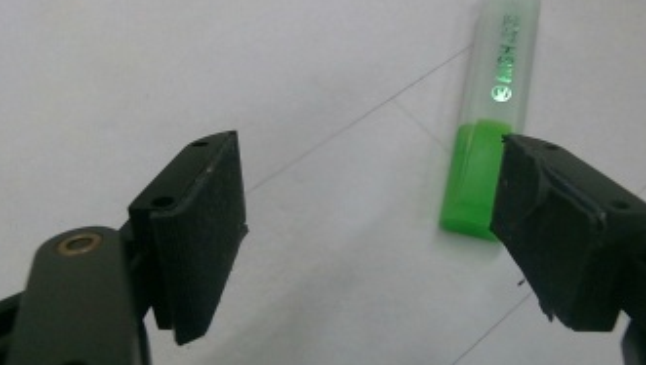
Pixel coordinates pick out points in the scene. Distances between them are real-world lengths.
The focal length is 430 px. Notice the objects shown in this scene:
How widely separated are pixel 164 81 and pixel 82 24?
0.060 metres

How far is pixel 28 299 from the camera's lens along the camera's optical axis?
0.064 metres

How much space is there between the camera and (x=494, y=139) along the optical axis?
0.494 feet

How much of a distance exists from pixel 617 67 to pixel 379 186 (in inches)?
4.70

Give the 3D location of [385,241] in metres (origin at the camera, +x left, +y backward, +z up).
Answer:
(-0.022, -0.147, -0.021)

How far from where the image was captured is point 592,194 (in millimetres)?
76

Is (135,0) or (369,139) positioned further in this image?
(135,0)

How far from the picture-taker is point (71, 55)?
0.201m

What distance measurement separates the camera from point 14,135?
179 mm

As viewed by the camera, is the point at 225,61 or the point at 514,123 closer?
the point at 514,123

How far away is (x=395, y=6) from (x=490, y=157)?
0.321ft

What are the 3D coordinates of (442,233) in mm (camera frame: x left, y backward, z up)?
(-42, -147, -18)

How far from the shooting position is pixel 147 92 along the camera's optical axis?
0.187 m

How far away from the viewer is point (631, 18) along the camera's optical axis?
192mm

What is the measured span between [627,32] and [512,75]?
73 mm

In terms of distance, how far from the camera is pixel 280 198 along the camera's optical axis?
0.518ft

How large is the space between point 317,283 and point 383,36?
0.119 m

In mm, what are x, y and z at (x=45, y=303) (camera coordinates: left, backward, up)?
(41, -63, -18)

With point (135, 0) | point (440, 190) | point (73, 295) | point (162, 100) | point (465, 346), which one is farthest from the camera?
point (135, 0)

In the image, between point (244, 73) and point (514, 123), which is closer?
point (514, 123)

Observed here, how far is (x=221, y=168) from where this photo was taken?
0.099 metres

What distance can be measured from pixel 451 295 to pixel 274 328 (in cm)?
5.9

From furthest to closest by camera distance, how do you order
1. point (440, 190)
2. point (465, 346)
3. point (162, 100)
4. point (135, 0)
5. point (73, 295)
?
1. point (135, 0)
2. point (162, 100)
3. point (440, 190)
4. point (465, 346)
5. point (73, 295)
